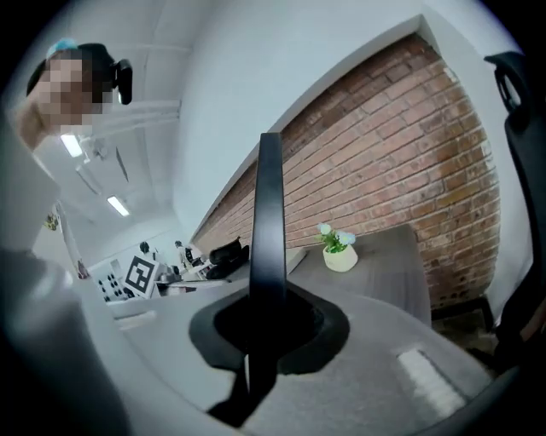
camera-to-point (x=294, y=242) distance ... 34.4 inches
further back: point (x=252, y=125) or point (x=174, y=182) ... point (x=174, y=182)
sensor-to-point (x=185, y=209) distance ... 92.5 inches
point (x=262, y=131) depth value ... 22.5 inches
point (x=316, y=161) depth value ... 23.3 inches
